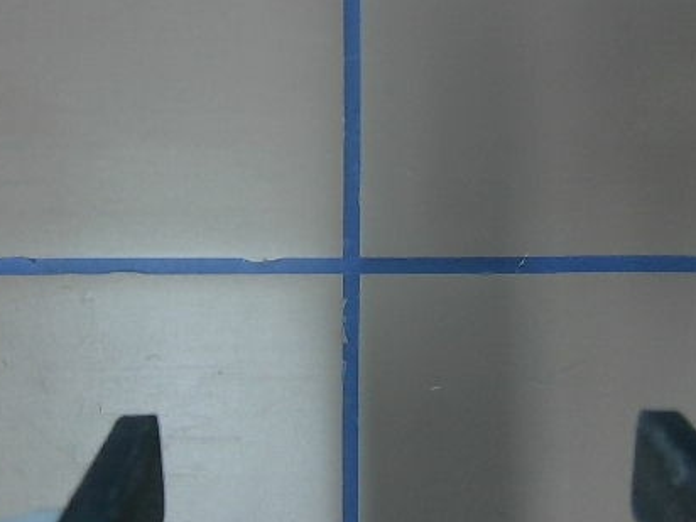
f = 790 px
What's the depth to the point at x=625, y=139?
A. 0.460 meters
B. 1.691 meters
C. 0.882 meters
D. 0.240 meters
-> A.
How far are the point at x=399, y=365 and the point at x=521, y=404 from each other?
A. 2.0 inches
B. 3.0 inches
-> B.
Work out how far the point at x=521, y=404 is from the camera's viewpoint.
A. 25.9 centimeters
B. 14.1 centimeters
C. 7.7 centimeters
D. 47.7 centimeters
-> D.
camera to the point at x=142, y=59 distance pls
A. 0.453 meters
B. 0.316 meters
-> A.
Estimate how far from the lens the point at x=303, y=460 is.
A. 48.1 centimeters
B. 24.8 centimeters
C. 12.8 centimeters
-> A.
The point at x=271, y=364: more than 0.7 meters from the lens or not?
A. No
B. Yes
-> A.
